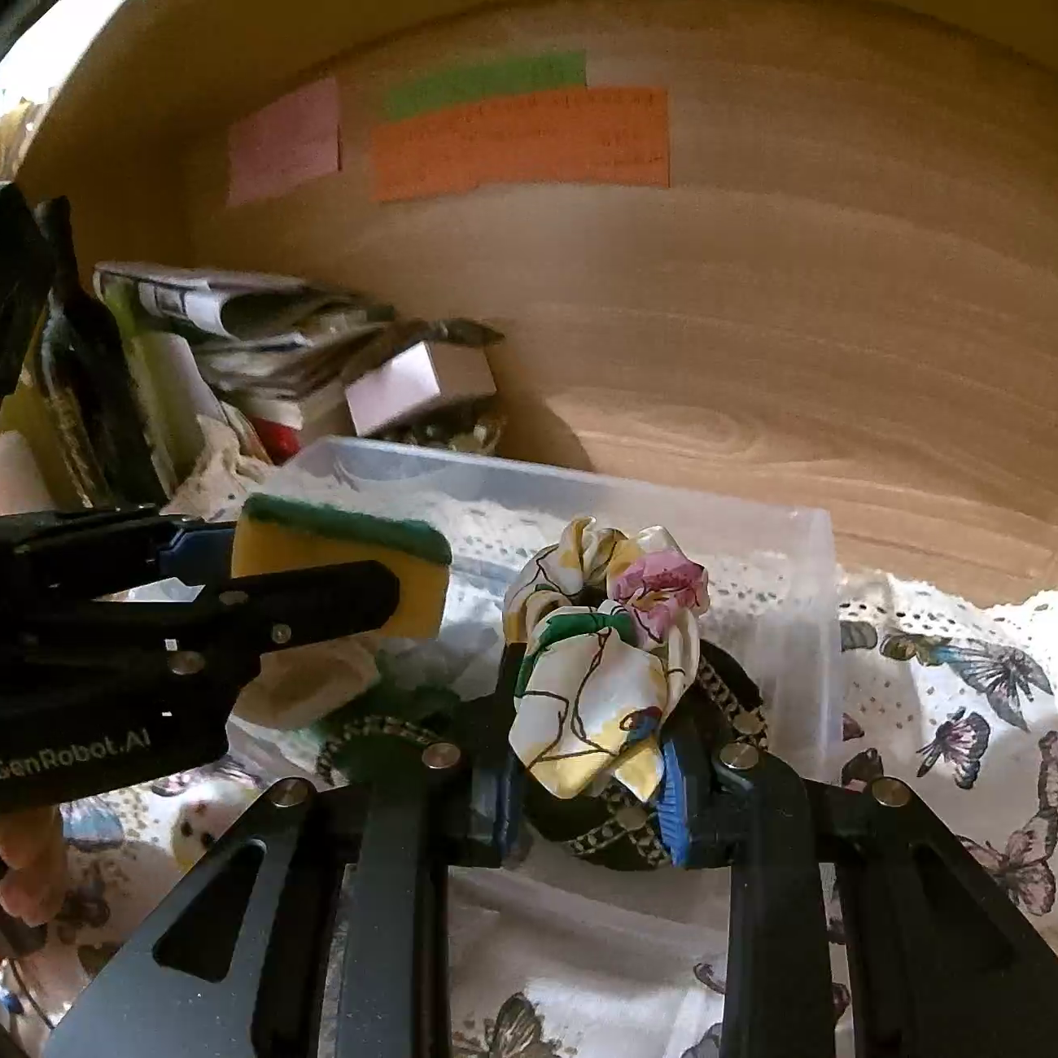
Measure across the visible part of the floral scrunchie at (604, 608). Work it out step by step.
Real span ≈ 3.4 cm
Edge pixels: (526, 651), (695, 673)
Apparent span = √((695 − 526)² + (673 − 651)²) = 170 px
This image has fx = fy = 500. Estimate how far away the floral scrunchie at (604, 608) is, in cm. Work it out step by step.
Distance from the camera = focal length × real span / apparent span = 500 × 3.4 / 170 = 10.0 cm
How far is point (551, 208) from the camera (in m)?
0.256
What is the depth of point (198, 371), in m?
0.245
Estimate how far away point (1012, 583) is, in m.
0.284
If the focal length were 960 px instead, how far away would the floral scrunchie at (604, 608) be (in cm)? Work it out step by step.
Distance from the camera = focal length × real span / apparent span = 960 × 3.4 / 170 = 19.2 cm
